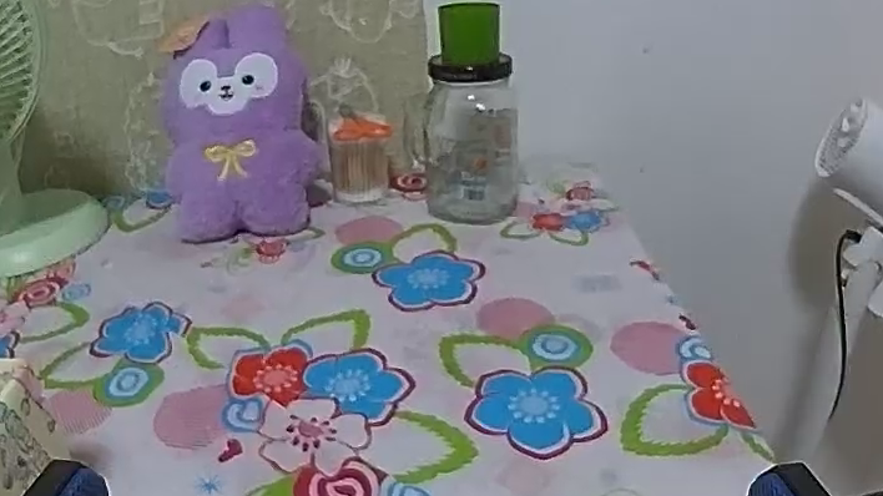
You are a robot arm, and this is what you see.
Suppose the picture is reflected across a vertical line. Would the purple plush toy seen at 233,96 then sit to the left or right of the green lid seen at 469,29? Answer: right
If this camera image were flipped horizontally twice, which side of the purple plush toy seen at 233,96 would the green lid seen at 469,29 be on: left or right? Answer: right
